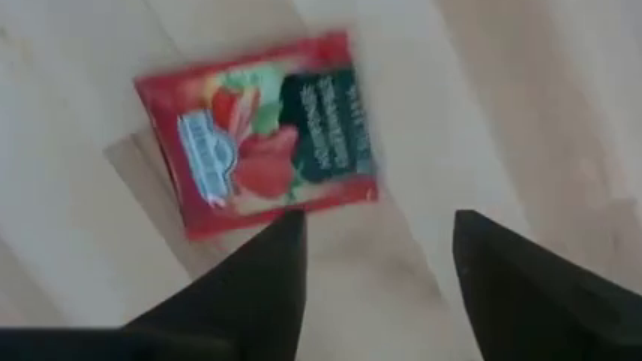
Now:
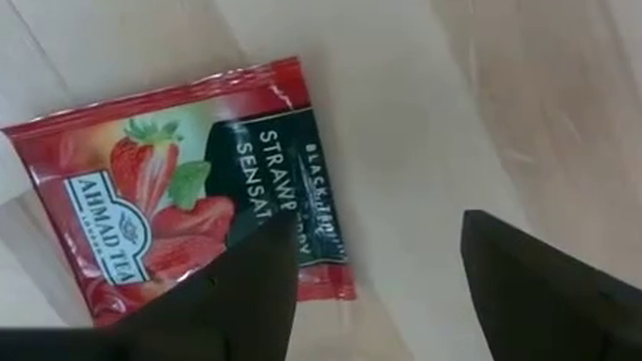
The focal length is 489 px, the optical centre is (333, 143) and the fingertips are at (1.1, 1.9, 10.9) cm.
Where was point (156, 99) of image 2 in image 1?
[245, 59]
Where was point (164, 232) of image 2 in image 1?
[247, 154]
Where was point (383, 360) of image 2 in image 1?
[396, 245]
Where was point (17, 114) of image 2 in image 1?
[139, 71]
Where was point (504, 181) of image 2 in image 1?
[478, 111]
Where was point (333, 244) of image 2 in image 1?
[363, 161]
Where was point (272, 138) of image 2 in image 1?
[325, 84]
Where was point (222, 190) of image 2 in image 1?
[290, 122]
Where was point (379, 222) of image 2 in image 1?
[396, 142]
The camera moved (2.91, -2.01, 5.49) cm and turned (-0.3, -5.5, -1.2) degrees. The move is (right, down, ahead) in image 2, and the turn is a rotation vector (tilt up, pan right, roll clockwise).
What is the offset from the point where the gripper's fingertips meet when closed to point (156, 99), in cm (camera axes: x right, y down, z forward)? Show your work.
In image 1: (245, 59)
Lens distortion: small
Corrected for the turn = (245, 59) rotated by (0.3, 5.5, 1.2) degrees = (294, 56)
Parallax in x = 294 - 156 = 138 px
Pixels from centre = 294 - 333 = -39 px
Depth = (focal length * move right - pixels from centre * move ahead) / parallax = (489 * 2.91 - (-39) * 5.49) / 138 = (1422.99 - (-214.11)) / 138 = 1637.1 / 138 = 11.9 cm
Right of the camera = (x - centre x) * depth / focal length = (156 - 333) * 11.9 / 489 = -4.3 cm
Down from the camera = (y - centre y) * depth / focal length = (99 - 143) * 11.9 / 489 = -1.1 cm
From the fingertips = (right, down, depth) - fingertips = (-4.3, -1.1, 11.9) - (1.1, 1.9, 10.9) = (-5.4, -3.0, 1.0) cm
Would the fingertips close on that exact spot? no
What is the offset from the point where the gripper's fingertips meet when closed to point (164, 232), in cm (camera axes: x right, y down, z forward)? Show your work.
In image 1: (247, 154)
Lens distortion: small
Corrected for the turn = (247, 154) rotated by (0.3, 5.5, 1.2) degrees = (295, 150)
Parallax in x = 295 - 164 = 131 px
Pixels from centre = 295 - 333 = -38 px
Depth = (focal length * move right - pixels from centre * move ahead) / parallax = (489 * 2.91 - (-38) * 5.49) / 131 = (1422.99 - (-208.62)) / 131 = 1631.61 / 131 = 12.5 cm
Right of the camera = (x - centre x) * depth / focal length = (164 - 333) * 12.5 / 489 = -4.3 cm
Down from the camera = (y - centre y) * depth / focal length = (232 - 143) * 12.5 / 489 = 2.3 cm
From the fingertips = (right, down, depth) - fingertips = (-4.3, 2.3, 12.5) - (1.1, 1.9, 10.9) = (-5.4, 0.4, 1.6) cm
Would the fingertips close on that exact spot? no
